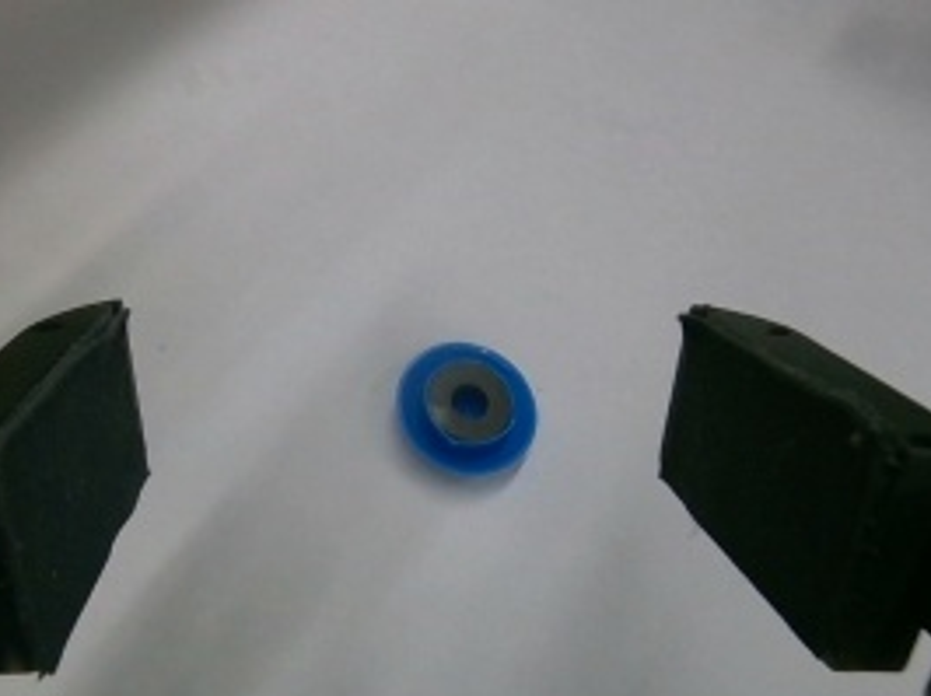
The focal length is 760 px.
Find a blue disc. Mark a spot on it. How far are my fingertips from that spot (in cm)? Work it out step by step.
Where the fingertips would meet: pixel (394, 387), depth ~ 10.8 cm
Blue disc: pixel (467, 403), depth ~ 15.8 cm
Ahead = object depth - fingertip depth = 15.8 - 10.8 = 5.0 cm
Right of the fingertips ~ 1.7 cm
Down from the fingertips ~ 0.1 cm
Distance = sqrt(ahead**2 + right**2 + down**2) = sqrt(5.0**2 + 1.7**2 + 0.1**2) = 5.3 cm
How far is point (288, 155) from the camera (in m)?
0.182
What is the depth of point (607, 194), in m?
0.194
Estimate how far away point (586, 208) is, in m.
0.191
